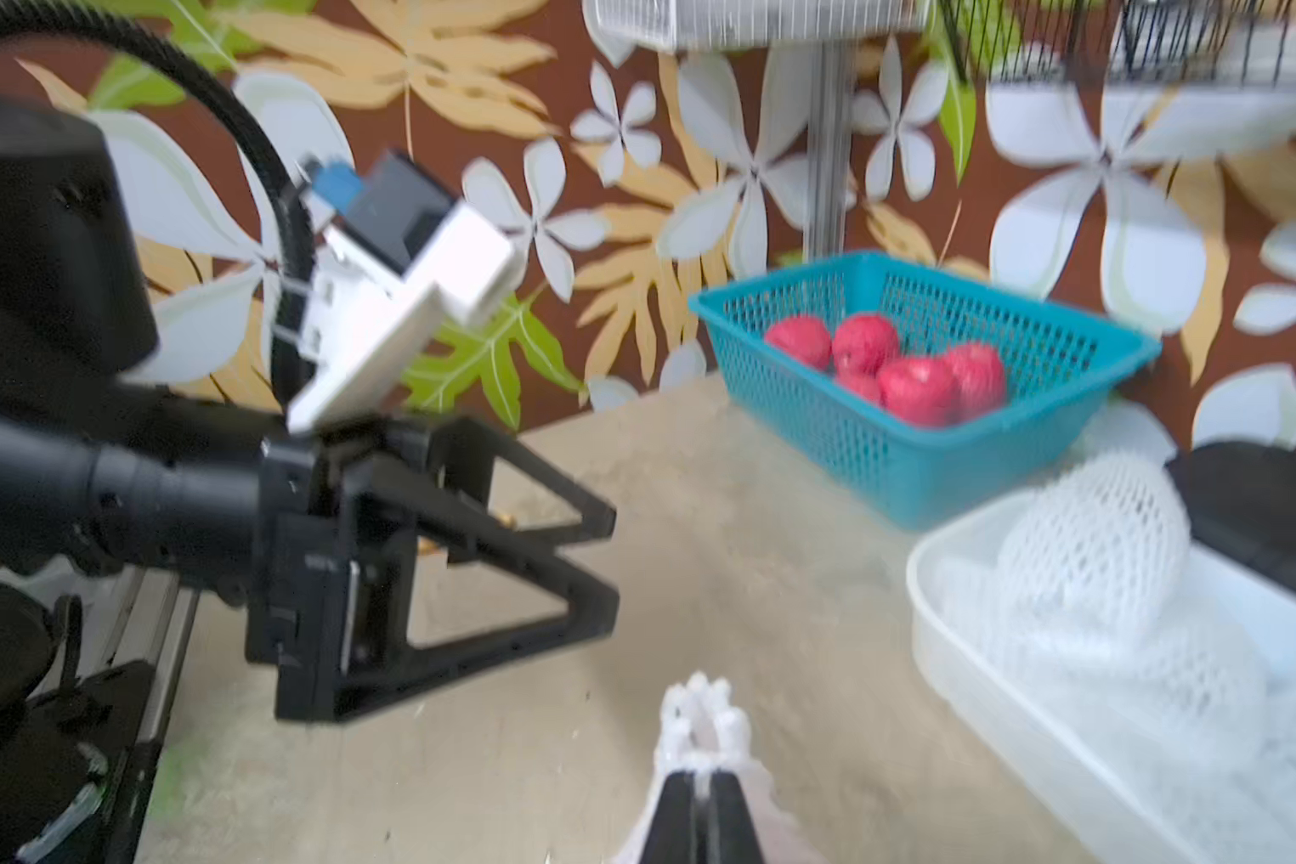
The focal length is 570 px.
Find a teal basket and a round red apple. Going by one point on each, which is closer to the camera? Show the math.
Teal basket: at (923, 475), depth ≈ 39.7 cm
Round red apple: at (917, 380), depth ≈ 49.6 cm
Comparison: 39.7 < 49.6
Closer: teal basket
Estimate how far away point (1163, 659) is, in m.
0.249
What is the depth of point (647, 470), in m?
0.545
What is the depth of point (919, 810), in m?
0.289
